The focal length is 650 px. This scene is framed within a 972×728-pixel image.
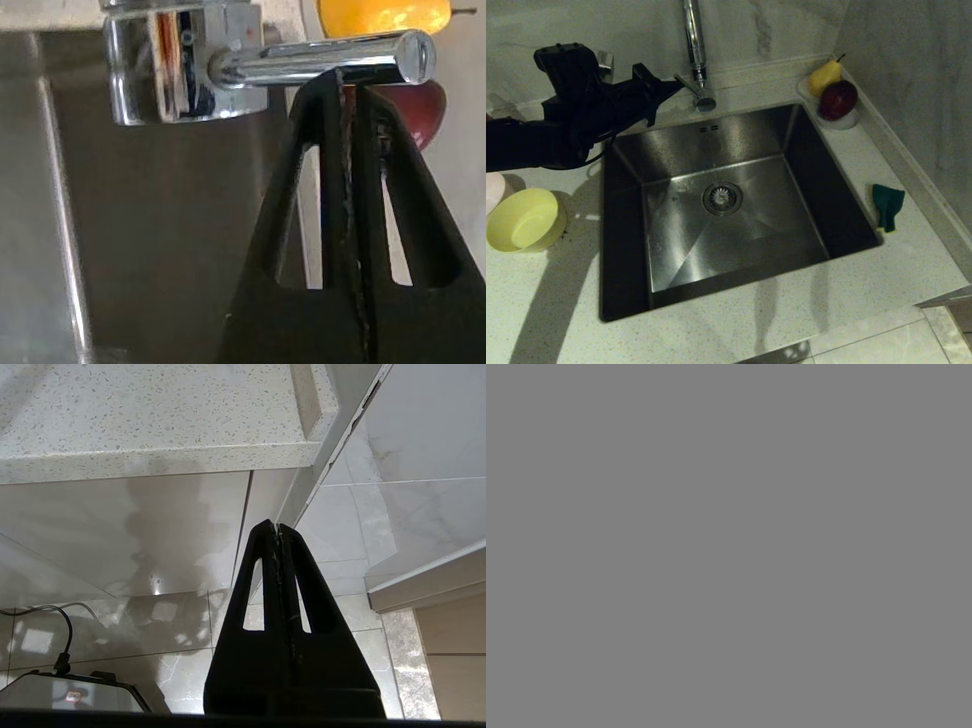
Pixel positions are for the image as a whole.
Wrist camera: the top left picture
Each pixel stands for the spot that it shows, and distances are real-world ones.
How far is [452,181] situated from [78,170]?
0.315 metres

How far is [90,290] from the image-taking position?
560mm

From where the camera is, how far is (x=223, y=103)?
19.8 centimetres

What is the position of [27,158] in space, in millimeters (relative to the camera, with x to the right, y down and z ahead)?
(-171, -19, 523)

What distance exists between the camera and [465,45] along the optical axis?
0.519 metres

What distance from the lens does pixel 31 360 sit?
523 millimetres

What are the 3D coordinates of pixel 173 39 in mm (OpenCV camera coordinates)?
(-20, -43, 191)

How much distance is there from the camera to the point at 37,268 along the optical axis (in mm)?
531

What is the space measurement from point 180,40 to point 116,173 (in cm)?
34.9

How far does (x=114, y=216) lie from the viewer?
0.539m

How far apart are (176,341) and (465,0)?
1.202 feet

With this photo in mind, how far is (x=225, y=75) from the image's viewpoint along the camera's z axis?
193 mm

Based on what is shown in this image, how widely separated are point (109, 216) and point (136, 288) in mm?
64

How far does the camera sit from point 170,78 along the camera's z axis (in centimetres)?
19.6
